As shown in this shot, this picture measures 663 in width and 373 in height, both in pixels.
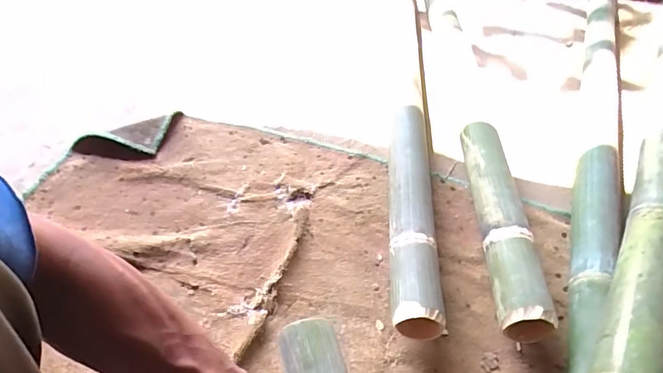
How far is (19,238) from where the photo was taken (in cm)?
28.7

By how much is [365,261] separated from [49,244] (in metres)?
0.444

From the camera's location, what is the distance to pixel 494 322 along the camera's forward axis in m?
0.620

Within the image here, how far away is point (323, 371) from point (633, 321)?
33.6 centimetres

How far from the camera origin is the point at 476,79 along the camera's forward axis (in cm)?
101.0

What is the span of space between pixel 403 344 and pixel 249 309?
0.214 meters

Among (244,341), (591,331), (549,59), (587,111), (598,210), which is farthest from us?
(549,59)

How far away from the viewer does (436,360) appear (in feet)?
1.907

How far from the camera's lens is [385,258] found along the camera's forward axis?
0.682 meters

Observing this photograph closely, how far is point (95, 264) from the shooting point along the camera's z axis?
1.116 ft

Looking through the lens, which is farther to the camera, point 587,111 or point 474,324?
point 587,111

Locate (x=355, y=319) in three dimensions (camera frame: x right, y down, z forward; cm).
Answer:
(3.4, 18.3, 61.7)

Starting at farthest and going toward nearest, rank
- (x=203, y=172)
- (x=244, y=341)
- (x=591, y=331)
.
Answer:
(x=203, y=172) > (x=244, y=341) > (x=591, y=331)

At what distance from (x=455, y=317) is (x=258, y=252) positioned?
30.2 centimetres

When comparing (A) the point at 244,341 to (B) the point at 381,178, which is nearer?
(A) the point at 244,341

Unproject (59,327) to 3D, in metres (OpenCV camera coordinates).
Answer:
(-0.206, 0.107, 0.338)

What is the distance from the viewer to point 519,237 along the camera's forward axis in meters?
0.616

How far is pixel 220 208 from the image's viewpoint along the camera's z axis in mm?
737

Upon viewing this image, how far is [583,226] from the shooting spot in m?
0.663

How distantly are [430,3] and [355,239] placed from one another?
2.351 ft

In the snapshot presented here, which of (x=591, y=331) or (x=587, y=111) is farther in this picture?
(x=587, y=111)

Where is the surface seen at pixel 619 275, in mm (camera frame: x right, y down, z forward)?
(356, 109, 552)

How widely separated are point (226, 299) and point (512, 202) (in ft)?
1.442
